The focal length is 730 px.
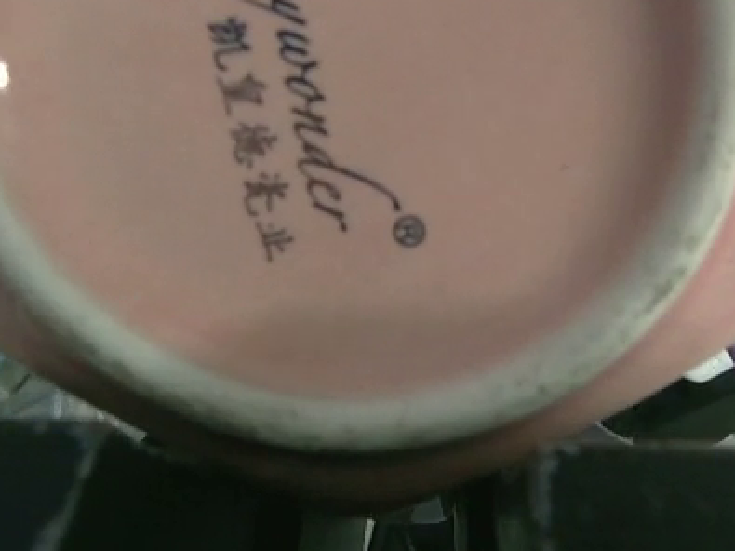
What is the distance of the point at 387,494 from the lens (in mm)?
65

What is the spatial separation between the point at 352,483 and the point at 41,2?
0.148ft

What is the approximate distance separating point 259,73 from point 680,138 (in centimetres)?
3.2

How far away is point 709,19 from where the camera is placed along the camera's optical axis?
1.95 inches

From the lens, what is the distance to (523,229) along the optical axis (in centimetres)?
5.6

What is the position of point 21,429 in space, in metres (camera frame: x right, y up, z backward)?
(-0.016, -0.007, -0.037)

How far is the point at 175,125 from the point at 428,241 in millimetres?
21

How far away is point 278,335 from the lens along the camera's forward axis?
59 millimetres

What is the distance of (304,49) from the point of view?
54mm

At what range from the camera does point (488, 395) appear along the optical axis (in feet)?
0.18

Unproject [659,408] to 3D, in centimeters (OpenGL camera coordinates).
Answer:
(18.3, -8.3, -44.6)

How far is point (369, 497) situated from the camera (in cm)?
6.5

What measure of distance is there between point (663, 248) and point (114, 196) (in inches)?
1.68

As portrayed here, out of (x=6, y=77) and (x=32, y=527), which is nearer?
(x=32, y=527)

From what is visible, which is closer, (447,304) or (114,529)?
(114,529)

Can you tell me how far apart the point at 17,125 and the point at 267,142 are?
19mm

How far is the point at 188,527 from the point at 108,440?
1.0 cm

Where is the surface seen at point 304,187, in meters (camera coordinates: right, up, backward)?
(-0.005, 0.007, -0.057)

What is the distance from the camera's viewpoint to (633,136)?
5.3cm

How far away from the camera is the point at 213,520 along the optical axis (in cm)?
4.9
